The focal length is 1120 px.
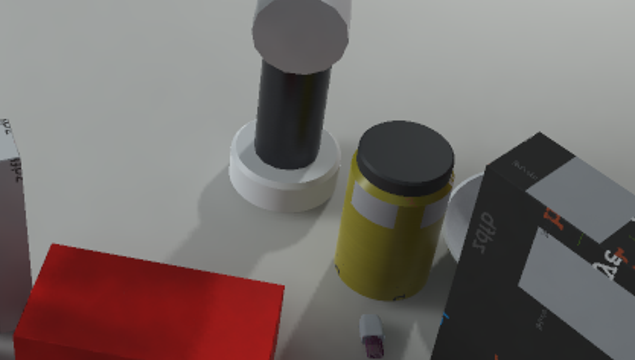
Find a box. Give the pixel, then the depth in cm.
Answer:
[580,324], 71.0 cm

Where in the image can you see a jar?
(393, 209)

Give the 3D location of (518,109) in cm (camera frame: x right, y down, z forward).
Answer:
(19.4, -6.9, 110.7)

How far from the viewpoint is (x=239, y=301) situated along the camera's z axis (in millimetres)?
802

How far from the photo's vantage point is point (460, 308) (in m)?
0.792

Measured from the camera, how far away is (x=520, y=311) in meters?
0.747

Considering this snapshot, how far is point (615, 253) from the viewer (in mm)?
666

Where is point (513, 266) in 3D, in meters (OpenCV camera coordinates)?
(0.125, 0.055, 0.732)

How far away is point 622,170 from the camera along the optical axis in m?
1.058

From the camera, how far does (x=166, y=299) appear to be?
0.795 meters

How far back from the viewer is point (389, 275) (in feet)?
2.892

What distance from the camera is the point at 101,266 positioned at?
0.810m
